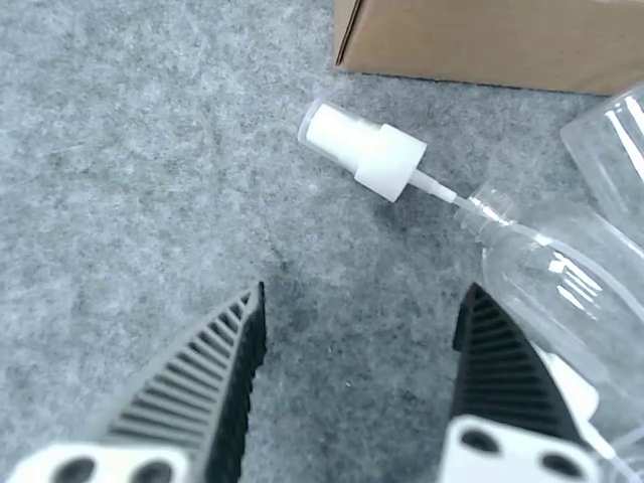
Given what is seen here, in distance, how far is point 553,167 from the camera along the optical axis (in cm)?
16.0

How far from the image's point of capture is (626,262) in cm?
15.4

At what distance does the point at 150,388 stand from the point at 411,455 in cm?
8.5

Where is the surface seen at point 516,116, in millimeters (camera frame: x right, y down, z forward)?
(69, -46, 162)

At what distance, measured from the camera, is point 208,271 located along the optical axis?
14.3 cm

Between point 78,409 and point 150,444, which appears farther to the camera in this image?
point 78,409

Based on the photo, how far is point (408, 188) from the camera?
15.4cm

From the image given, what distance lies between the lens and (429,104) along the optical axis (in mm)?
160

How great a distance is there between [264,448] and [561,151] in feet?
0.462

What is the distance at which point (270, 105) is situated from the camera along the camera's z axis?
0.508 ft

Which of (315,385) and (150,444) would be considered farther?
(315,385)

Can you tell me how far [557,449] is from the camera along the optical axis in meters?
0.069

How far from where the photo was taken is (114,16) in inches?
6.14

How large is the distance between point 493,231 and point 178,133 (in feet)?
0.359

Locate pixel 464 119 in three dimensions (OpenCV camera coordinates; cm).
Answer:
(5.0, -4.4, 16.0)

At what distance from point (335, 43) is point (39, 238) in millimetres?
114

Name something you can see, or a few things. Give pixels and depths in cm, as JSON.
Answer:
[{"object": "bottle", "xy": [564, 281], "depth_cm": 15.0}]
